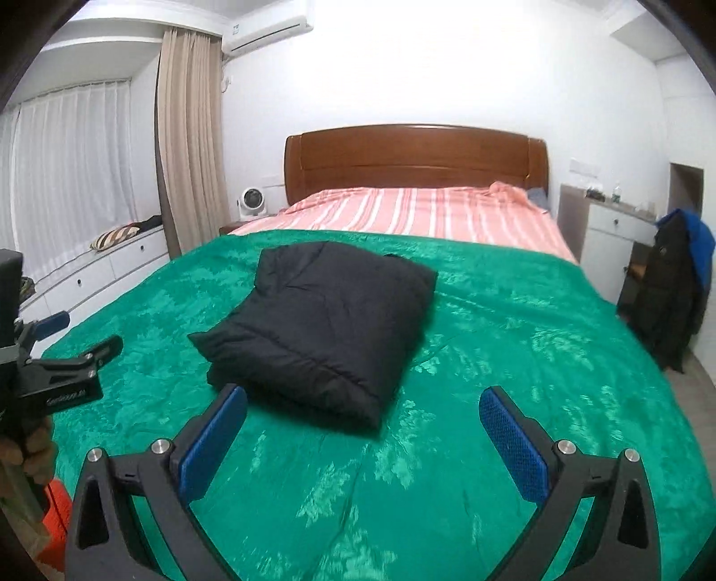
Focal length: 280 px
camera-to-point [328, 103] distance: 1643 millimeters
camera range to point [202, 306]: 597 millimeters
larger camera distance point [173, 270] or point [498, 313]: point [173, 270]
